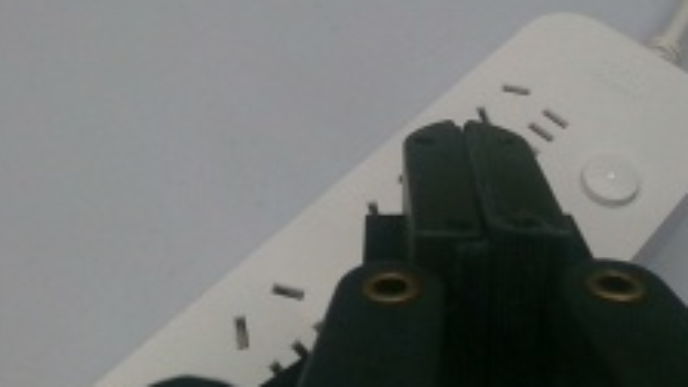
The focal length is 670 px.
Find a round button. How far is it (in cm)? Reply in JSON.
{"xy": [609, 176], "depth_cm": 16.9}
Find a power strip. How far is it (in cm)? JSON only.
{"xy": [625, 124], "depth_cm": 18.1}
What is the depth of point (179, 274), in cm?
19.2
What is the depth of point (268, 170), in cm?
21.2
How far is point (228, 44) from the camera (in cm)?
24.4
